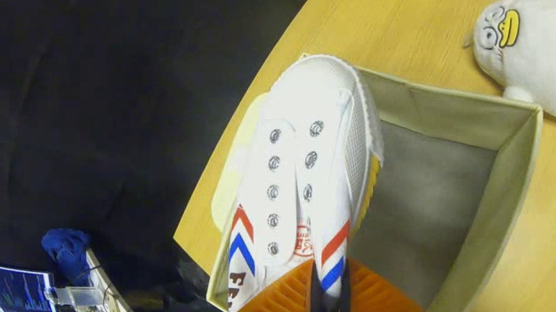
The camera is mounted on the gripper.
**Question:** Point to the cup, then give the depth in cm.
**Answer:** Not in frame.

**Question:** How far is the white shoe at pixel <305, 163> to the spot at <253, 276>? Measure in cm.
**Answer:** 8cm.

